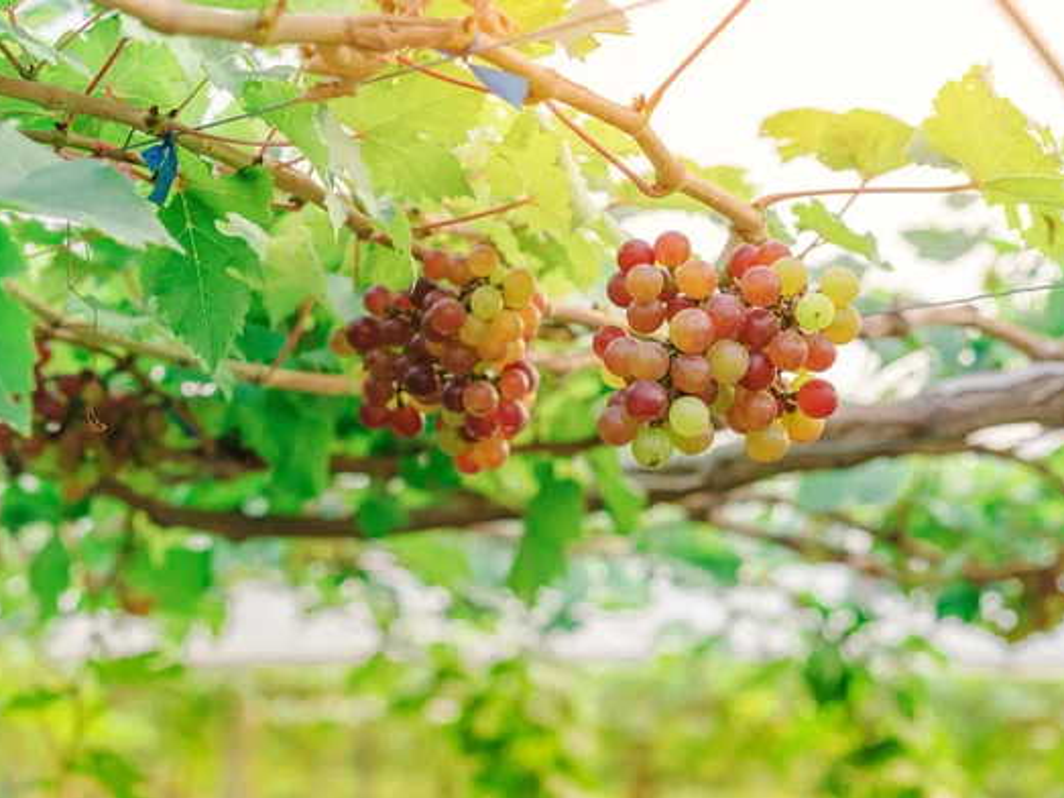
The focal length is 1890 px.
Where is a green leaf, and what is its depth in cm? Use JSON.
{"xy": [202, 279], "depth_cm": 99.7}
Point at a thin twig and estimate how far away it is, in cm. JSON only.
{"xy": [475, 216], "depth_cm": 103.6}
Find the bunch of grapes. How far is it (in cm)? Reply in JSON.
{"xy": [721, 349], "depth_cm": 90.4}
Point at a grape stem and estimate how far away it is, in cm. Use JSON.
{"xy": [861, 192], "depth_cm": 98.4}
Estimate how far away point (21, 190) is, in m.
0.802
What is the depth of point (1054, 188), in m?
0.956
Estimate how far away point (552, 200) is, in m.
1.049
